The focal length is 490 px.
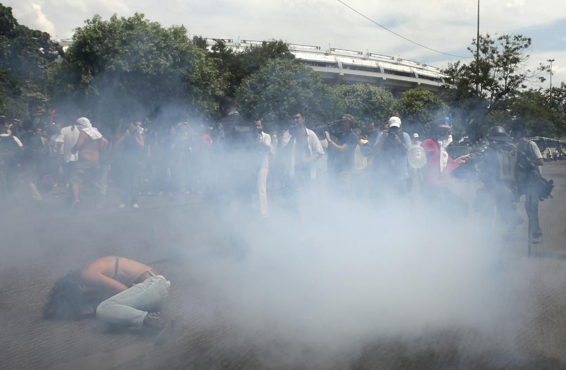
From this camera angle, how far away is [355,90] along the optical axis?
1337 inches

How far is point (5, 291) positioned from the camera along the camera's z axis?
4.10 m

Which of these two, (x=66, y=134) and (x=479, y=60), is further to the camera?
(x=479, y=60)

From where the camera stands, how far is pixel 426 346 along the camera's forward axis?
2.85 m

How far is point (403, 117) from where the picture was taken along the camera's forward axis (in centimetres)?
4031

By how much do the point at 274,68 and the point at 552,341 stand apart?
75.9 feet

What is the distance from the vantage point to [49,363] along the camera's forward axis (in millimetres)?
2758

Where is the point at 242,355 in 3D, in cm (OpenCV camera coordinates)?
(-23, 97, 278)

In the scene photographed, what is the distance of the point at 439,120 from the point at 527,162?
1083 millimetres

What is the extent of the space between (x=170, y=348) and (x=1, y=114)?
13.4 meters

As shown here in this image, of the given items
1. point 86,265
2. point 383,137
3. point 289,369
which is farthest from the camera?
point 383,137

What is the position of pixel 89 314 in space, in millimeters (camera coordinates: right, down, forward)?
(-1376, 921, 3488)

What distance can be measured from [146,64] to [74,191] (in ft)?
8.28

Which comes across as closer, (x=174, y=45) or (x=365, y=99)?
(x=174, y=45)

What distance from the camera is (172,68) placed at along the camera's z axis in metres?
9.01

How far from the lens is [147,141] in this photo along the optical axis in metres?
10.2

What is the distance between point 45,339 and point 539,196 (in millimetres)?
5181

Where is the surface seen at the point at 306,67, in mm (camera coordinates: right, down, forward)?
(1314, -6507, 27172)

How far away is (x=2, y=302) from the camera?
12.5 ft

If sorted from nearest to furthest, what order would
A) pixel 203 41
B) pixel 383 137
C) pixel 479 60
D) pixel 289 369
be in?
pixel 289 369 → pixel 383 137 → pixel 479 60 → pixel 203 41

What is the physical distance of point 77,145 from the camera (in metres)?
8.14

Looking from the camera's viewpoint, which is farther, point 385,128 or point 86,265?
point 385,128

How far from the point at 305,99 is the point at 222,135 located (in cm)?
1904
